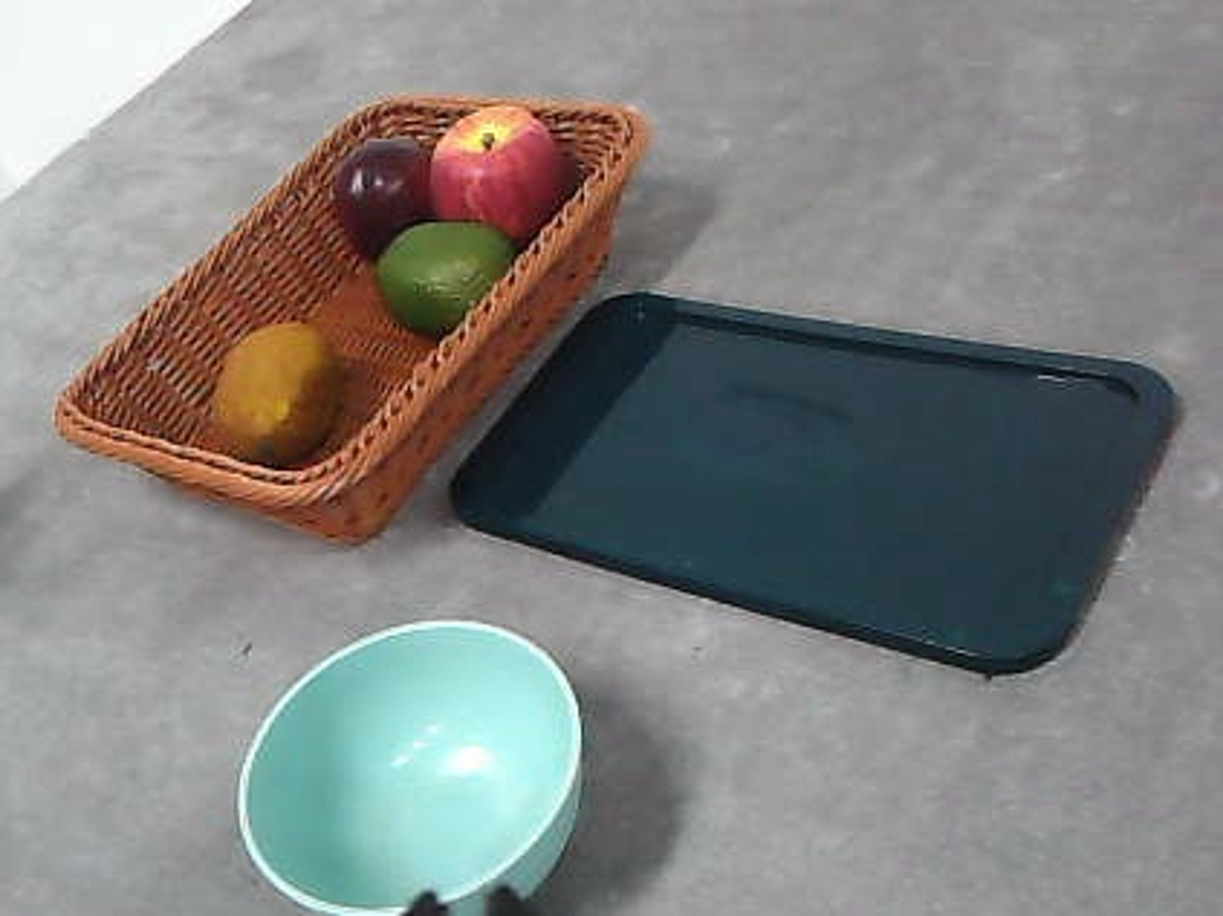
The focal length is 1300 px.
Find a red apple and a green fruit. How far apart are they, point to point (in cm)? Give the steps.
Red apple: pixel (498, 163), depth ≈ 63.3 cm
Green fruit: pixel (440, 270), depth ≈ 62.2 cm
Difference in the image plane ≈ 6.1 cm
Depth difference = 63.3 - 62.2 = 1.1 cm
Total distance = √(difference in the image plane² + depth difference²) = √(6.1² + 1.1²) = 6.2 cm
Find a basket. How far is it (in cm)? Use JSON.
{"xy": [284, 264], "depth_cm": 70.3}
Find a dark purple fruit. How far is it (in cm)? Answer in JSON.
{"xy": [383, 183], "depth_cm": 67.5}
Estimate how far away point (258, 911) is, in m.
0.478
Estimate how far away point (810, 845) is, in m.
0.434
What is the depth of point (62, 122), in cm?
148.3
